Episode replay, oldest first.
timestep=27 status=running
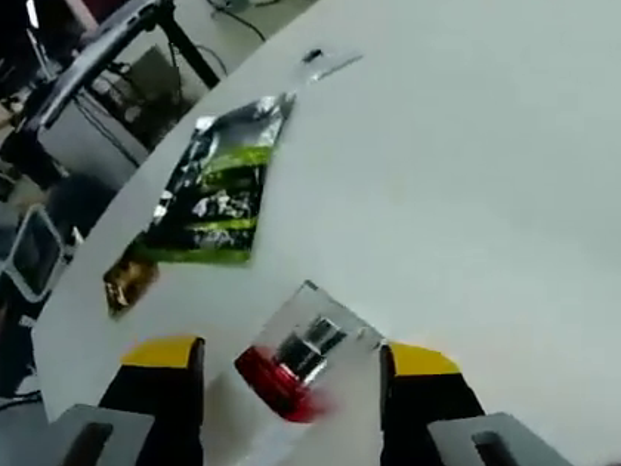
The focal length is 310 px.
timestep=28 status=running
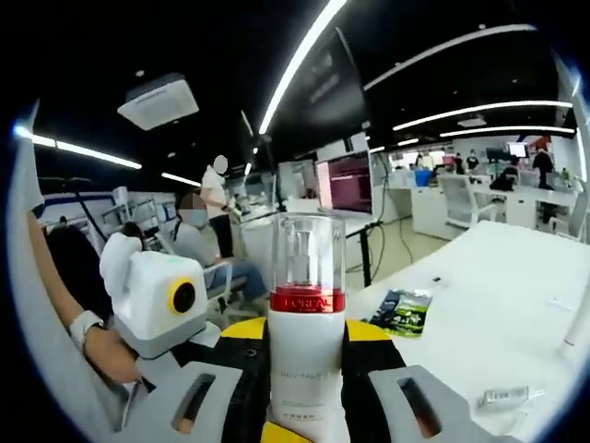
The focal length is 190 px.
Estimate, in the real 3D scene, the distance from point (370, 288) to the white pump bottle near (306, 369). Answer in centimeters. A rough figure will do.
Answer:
44
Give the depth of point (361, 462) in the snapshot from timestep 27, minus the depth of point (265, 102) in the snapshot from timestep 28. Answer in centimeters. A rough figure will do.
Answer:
-258
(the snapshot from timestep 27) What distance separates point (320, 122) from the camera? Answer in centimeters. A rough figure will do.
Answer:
22
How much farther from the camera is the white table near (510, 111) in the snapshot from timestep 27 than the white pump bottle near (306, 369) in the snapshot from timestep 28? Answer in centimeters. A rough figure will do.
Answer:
9
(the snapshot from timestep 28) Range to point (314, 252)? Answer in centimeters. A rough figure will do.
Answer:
9
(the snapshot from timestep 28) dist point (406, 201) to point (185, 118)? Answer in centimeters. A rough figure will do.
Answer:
432
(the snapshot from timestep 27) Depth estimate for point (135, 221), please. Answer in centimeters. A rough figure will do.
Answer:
26
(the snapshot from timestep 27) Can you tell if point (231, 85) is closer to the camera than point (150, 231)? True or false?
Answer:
false
